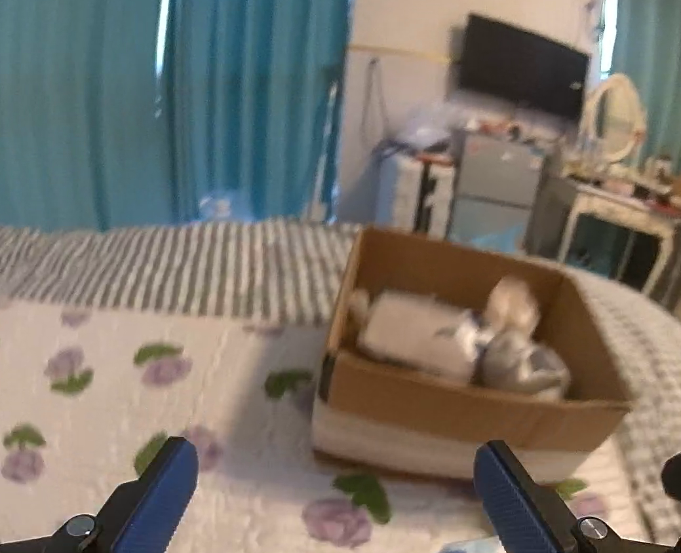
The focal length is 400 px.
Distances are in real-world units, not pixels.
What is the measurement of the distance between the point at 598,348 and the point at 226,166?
2066mm

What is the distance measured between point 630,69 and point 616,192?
79.9 centimetres

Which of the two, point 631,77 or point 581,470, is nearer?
point 581,470

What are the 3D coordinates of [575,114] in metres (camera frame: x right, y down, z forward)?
(1.255, -0.922, 1.807)

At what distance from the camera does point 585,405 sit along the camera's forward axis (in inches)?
7.52

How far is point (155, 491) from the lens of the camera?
73 millimetres

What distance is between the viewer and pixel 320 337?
1.225 ft

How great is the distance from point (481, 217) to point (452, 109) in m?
0.604

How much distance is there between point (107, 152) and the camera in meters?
1.373

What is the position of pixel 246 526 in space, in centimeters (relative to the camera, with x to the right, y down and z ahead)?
(-5.9, 15.3, 21.0)

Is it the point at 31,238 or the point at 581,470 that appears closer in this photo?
the point at 581,470

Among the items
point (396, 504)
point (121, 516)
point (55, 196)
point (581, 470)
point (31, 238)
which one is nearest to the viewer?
point (121, 516)

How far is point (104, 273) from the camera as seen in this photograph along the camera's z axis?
445mm

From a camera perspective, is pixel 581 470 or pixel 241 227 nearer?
pixel 581 470

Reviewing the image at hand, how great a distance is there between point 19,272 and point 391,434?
0.551 m

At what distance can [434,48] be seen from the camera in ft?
5.801

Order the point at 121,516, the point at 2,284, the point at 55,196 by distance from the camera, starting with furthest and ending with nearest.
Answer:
the point at 55,196, the point at 2,284, the point at 121,516

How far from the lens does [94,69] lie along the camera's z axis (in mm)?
1156

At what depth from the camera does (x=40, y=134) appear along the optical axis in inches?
37.54

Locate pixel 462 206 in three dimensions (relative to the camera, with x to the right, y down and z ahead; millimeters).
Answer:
(534, -318, 1719)

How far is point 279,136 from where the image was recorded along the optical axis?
2009 mm

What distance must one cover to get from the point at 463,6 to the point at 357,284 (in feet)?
6.532

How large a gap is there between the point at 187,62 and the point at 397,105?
42.88 inches
